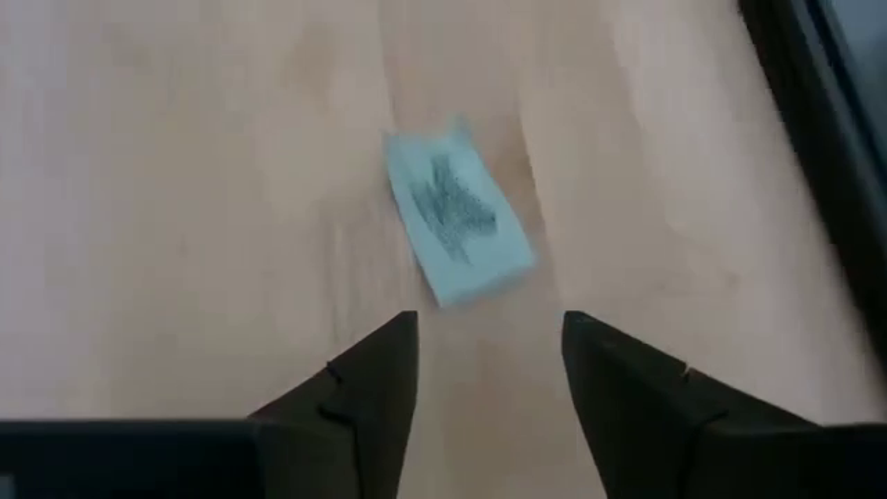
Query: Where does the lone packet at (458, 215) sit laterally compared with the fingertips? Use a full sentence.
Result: Measured sideways from the fingers, the position of the lone packet at (458, 215) is 0.7cm to the left.
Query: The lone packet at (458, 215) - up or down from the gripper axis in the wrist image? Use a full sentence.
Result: In this camera frame, the fingers aim at the lone packet at (458, 215) once they move up.
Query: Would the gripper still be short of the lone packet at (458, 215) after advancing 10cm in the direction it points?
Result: No.
